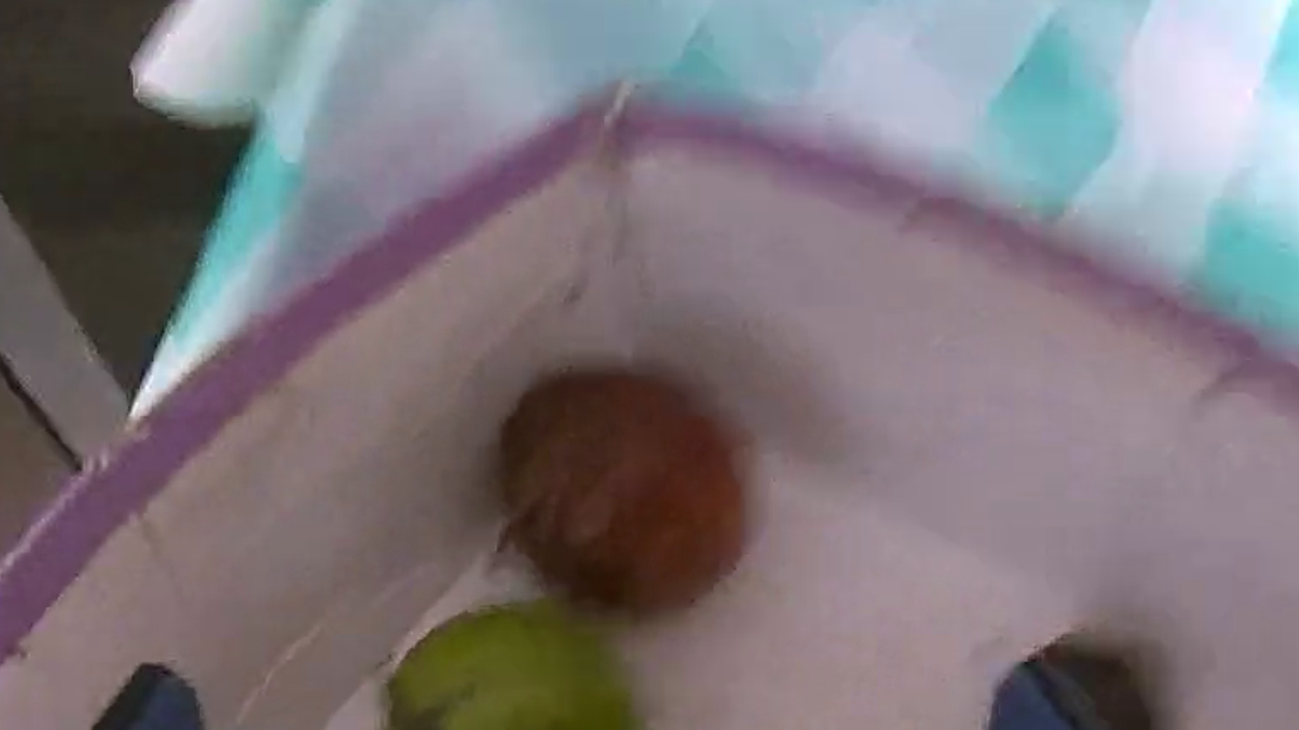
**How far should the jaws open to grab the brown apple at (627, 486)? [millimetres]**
Roughly 61 millimetres.

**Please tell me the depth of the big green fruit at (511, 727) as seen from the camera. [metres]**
Estimated at 0.209 metres.

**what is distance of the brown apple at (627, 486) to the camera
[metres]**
Around 0.242 metres.

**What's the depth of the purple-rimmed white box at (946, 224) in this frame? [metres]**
Around 0.219 metres.

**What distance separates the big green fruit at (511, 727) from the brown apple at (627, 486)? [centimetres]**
It's about 6.3 centimetres.

